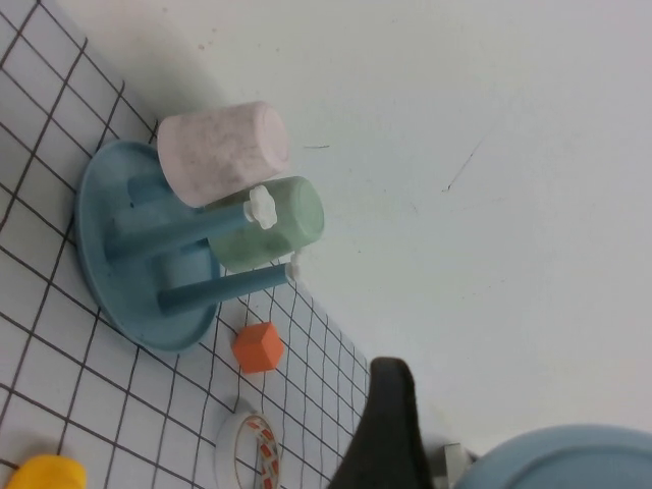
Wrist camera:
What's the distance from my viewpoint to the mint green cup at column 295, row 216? ~51.5 cm.
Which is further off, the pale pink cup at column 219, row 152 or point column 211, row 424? Point column 211, row 424.
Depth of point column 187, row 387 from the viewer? ~55.4 cm.
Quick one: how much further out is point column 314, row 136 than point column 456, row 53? ~8.5 cm.
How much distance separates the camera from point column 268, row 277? ~50.2 cm.
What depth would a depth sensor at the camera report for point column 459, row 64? ~56.1 cm.
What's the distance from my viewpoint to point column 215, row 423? ~57.9 cm.
